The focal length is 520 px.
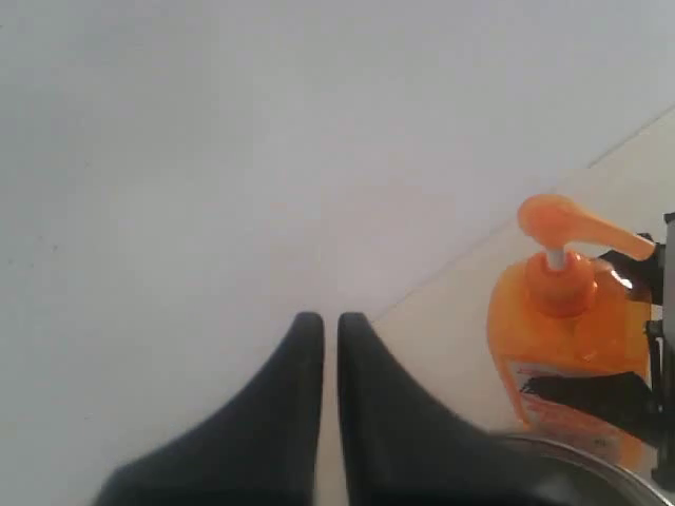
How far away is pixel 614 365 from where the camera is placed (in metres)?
0.304

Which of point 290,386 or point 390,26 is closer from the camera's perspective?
point 290,386

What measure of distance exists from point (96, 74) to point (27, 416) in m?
0.270

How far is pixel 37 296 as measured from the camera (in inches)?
15.50

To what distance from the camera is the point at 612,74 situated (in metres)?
0.737

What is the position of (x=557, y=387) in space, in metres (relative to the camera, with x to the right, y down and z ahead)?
(0.137, 0.097, 0.323)

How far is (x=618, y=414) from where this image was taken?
30.5cm

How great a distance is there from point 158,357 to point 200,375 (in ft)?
0.165

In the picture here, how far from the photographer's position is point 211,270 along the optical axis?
0.473m

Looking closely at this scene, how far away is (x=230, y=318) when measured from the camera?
0.499 m

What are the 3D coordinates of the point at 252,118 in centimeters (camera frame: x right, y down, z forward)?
(-7.1, -9.6, 45.1)

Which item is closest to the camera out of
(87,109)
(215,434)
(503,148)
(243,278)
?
(215,434)

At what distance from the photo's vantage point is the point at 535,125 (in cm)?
69.0

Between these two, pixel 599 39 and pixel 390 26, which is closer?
pixel 390 26

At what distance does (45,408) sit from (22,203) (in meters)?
0.168

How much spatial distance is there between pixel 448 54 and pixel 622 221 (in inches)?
12.97

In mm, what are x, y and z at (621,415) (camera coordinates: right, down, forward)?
(166, 108, 304)

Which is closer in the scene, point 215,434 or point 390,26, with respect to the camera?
point 215,434

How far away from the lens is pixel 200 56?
0.408 metres

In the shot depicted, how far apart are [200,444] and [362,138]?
1.622ft

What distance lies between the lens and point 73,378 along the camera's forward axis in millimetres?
425

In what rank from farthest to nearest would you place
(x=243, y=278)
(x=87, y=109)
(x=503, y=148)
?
1. (x=503, y=148)
2. (x=243, y=278)
3. (x=87, y=109)

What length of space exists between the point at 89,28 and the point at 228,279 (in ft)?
0.766
